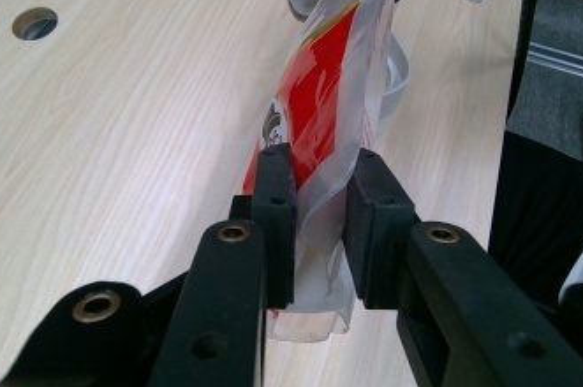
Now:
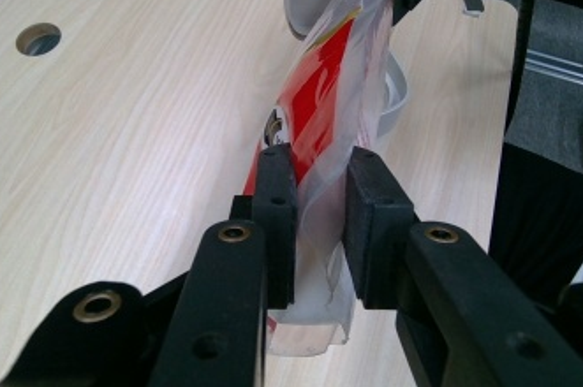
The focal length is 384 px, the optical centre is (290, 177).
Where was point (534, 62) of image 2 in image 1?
[537, 55]
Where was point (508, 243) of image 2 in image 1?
[508, 232]
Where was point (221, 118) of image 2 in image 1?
[220, 103]
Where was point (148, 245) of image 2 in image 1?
[147, 229]
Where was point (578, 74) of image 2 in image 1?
[581, 67]
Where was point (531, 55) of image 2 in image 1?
[533, 48]
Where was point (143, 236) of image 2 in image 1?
[141, 221]
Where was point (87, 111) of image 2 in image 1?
[84, 96]
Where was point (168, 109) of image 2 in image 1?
[166, 94]
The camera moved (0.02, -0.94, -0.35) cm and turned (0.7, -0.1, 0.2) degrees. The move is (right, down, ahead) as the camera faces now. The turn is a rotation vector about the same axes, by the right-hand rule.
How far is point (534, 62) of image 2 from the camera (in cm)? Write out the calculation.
In image 1: (537, 55)
Lens distortion: small
Corrected for the turn = (537, 55) rotated by (-0.7, 0.1, -0.2) degrees = (537, 59)
Disparity in x = 537 - 534 = 3 px, too small to triangulate
Depth ≈ 122.3 cm
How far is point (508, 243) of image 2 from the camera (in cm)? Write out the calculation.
In image 1: (508, 232)
Lens distortion: small
Corrected for the turn = (508, 232) rotated by (-0.7, 0.1, -0.2) degrees = (509, 236)
Disparity in y = 236 - 243 = -7 px, too small to triangulate
Depth ≈ 42.4 cm
